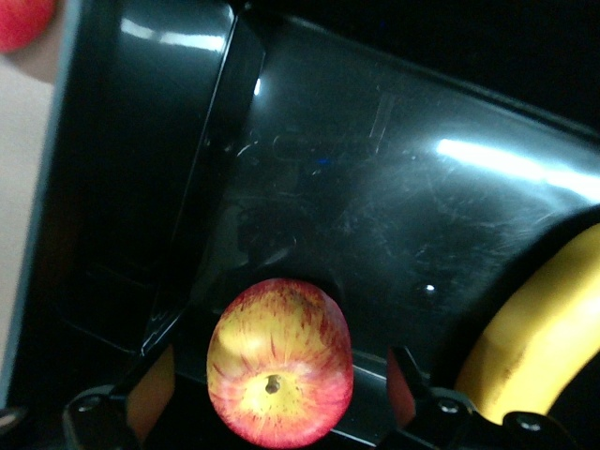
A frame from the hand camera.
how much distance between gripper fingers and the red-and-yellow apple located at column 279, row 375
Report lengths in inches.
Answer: 0.4 inches.
